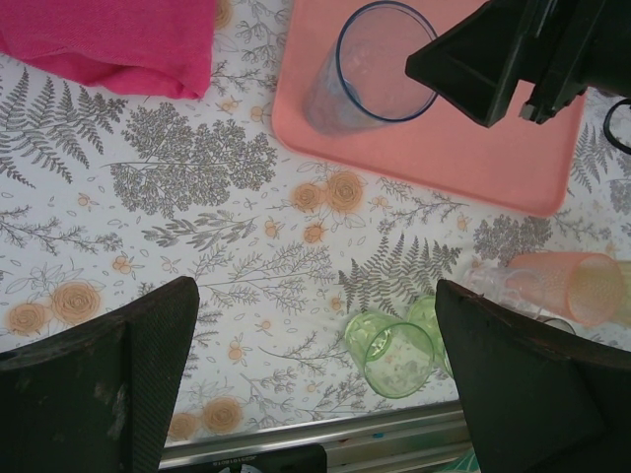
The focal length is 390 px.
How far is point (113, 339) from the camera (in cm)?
8.9
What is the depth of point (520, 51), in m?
0.196
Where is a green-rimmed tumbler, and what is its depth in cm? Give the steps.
Pixel: (390, 349)
Edges: (367, 312), (417, 389)
Span in the image = sqrt((417 - 367)^2 + (389 - 312)^2) = 92 px
True span: about 8.8 cm
Depth = focal length * true span / span in the image = 390 * 8.8 / 92 = 37.3 cm
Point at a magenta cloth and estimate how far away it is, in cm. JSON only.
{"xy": [136, 46], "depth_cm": 31.7}
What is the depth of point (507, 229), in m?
0.478
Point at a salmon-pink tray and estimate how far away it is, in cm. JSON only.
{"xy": [514, 165], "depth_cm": 47.0}
